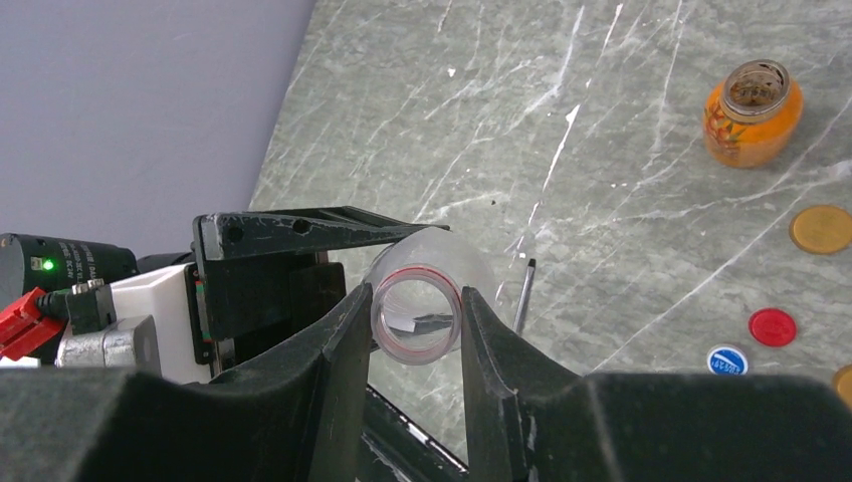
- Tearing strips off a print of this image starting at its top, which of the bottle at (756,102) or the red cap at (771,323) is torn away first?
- The bottle.
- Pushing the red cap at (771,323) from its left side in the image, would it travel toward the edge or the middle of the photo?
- The edge.
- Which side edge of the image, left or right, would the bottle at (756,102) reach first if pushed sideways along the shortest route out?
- Right.
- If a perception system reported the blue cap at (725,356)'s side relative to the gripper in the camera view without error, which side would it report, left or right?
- Right.
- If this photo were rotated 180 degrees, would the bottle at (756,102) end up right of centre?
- No.
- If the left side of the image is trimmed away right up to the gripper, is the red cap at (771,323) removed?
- No.
